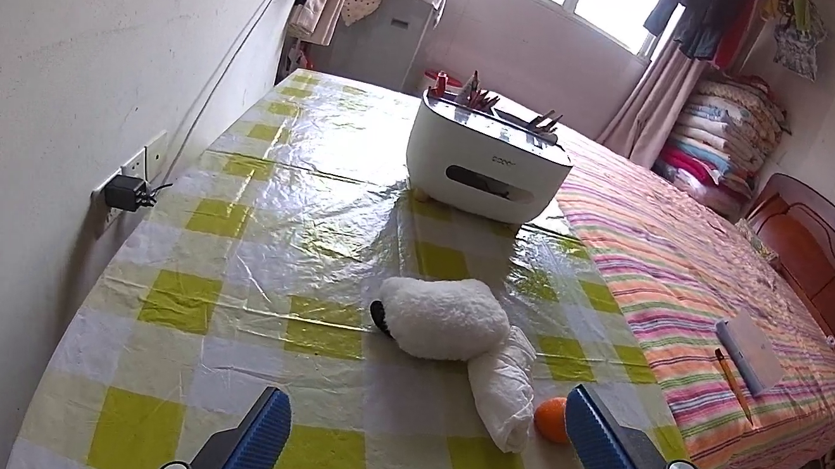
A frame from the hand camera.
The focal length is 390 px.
For a 10 cm opening, is the crumpled tissue near (502, 389) narrow enough? Answer yes or no. Answer: Yes
